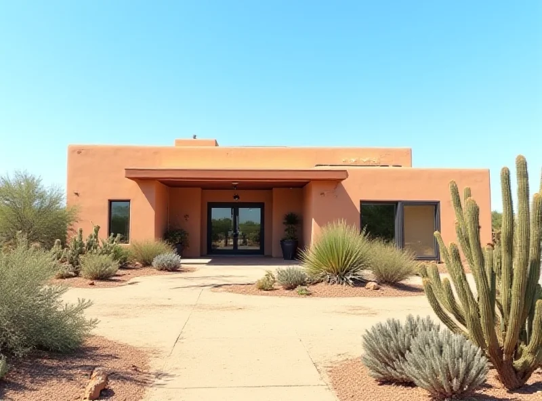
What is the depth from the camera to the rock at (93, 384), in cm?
416.4
